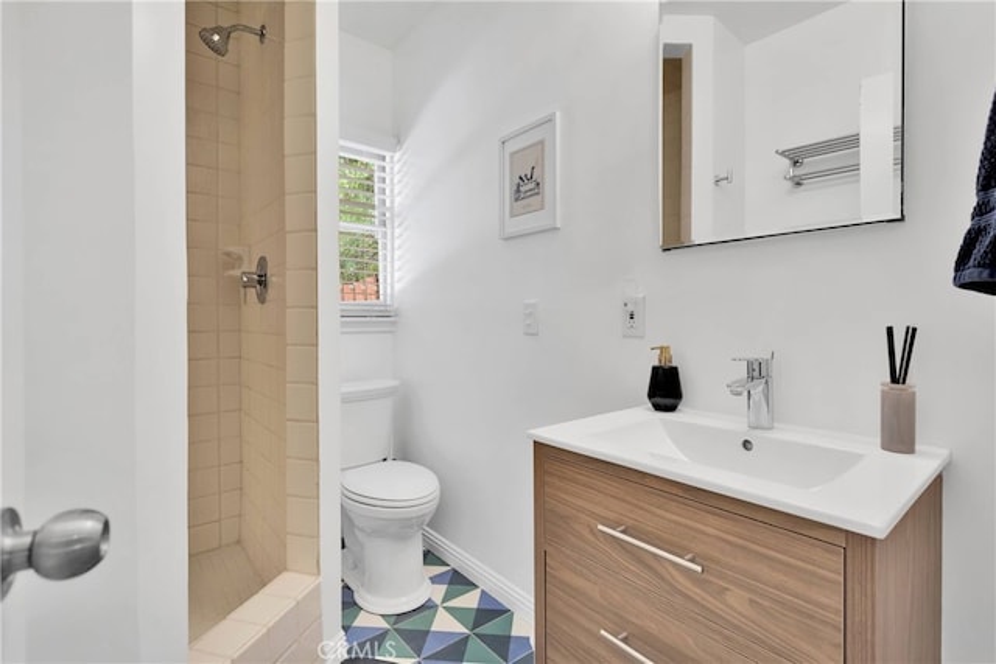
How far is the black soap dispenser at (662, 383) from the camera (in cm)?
132.0
